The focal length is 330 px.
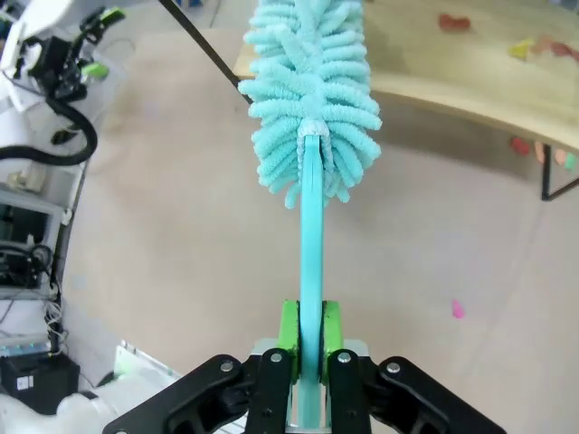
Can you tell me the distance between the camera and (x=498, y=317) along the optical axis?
35.4 centimetres

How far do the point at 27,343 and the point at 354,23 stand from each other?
7.837 ft

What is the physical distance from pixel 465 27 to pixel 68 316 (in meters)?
2.293

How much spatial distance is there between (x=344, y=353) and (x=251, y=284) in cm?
35.8

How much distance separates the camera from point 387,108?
0.433 m

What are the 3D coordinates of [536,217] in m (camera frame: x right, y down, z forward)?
(0.337, -0.009, 0.354)

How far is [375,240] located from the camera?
0.415m

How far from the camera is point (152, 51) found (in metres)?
0.581

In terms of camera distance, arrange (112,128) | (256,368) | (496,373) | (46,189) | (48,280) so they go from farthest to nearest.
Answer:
1. (46,189)
2. (48,280)
3. (112,128)
4. (496,373)
5. (256,368)

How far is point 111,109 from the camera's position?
23.19 inches

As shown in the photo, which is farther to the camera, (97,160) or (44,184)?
(44,184)

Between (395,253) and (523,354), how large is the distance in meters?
0.238

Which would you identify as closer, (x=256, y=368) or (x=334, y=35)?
(x=256, y=368)

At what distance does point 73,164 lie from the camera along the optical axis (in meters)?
0.468

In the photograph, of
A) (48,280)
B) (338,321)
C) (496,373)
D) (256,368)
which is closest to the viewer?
(256,368)

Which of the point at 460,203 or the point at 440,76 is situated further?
the point at 460,203

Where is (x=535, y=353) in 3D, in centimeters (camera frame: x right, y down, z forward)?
(33.8, 17.7, 33.0)

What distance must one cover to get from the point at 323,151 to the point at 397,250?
0.303 metres

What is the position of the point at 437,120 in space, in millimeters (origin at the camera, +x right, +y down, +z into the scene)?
(210, -145, 411)

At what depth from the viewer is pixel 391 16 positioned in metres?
0.281

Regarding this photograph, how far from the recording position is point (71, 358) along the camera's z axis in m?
1.666

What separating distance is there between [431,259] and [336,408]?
353 mm

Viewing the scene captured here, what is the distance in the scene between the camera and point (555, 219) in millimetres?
344
